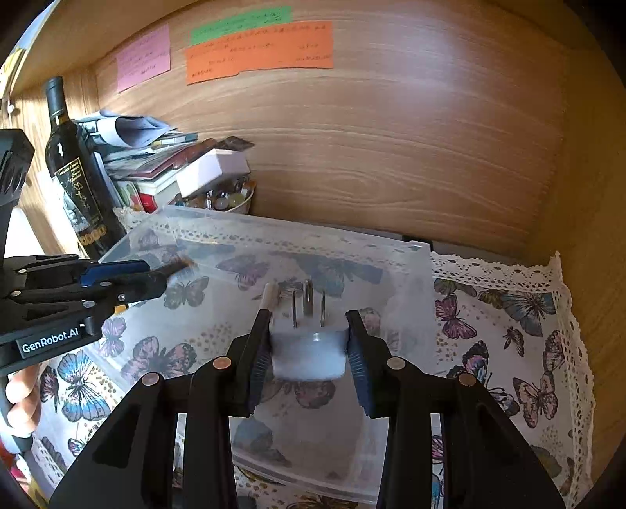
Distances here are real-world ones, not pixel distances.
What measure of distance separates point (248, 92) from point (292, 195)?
155 millimetres

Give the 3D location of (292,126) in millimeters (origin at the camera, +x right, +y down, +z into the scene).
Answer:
(-17, -163, 265)

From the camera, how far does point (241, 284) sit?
0.766ft

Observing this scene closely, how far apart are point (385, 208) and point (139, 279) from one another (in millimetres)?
283

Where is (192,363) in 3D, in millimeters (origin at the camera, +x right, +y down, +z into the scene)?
(-91, 83, 165)

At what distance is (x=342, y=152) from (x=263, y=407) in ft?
0.899

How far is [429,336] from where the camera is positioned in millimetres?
106

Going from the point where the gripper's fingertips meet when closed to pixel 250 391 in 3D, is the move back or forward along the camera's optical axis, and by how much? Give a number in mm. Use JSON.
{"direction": "back", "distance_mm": 63}

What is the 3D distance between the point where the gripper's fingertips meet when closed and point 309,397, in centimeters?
6.4

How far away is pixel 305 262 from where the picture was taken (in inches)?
10.04

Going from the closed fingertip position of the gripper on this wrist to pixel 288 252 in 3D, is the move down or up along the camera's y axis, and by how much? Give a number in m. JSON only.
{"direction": "up", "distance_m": 0.044}

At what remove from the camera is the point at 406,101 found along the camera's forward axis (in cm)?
20.8

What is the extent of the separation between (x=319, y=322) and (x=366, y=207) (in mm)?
234

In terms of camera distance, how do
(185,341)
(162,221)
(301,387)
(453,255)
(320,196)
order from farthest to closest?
(320,196)
(453,255)
(162,221)
(185,341)
(301,387)

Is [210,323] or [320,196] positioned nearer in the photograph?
[210,323]

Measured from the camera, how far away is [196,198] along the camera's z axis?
27.6 cm

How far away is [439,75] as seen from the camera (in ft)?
0.571

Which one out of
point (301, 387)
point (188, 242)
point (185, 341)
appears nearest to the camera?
point (301, 387)

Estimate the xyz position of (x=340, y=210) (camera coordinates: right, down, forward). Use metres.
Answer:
(0.046, -0.066, 0.320)

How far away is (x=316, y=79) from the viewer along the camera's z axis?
0.219 metres

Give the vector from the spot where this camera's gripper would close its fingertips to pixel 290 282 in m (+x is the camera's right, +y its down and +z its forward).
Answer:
(-0.016, -0.015, 0.105)

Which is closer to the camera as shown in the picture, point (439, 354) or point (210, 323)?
point (439, 354)

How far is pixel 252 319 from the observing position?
202 mm

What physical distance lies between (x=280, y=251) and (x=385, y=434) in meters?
0.208

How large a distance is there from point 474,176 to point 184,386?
0.331 m

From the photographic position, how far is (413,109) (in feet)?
0.693

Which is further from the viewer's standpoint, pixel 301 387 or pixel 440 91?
pixel 440 91
